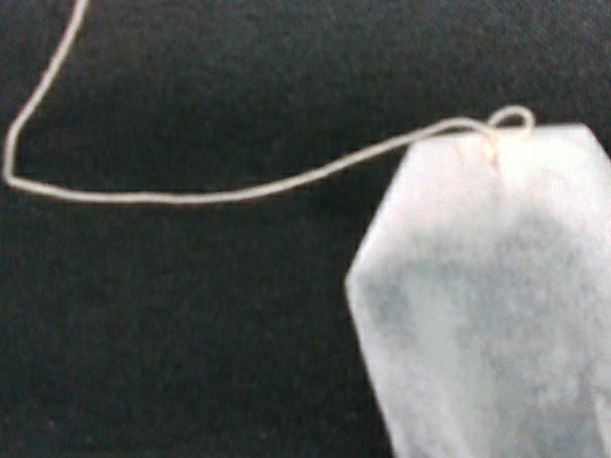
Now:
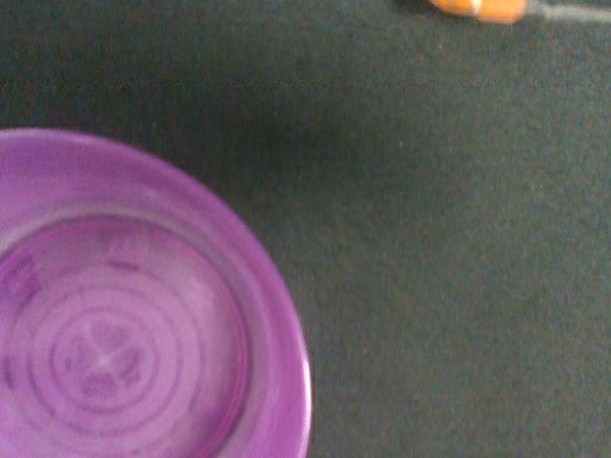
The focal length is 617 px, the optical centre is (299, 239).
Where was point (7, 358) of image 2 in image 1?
out of view
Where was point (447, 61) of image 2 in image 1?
out of view
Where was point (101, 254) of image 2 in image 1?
out of view
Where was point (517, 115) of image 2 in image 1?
out of view
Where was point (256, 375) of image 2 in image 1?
out of view
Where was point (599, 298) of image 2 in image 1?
out of view
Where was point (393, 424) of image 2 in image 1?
out of view
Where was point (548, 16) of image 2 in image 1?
out of view
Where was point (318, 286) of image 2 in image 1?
out of view
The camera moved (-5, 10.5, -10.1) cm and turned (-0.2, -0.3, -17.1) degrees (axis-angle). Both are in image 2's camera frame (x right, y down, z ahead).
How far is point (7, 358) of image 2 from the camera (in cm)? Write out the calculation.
Match in image 1: out of view, so can't triangulate
Depth by eye: about 18.1 cm
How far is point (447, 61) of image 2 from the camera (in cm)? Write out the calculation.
Match in image 1: out of view, so can't triangulate
Depth by eye: about 18.0 cm
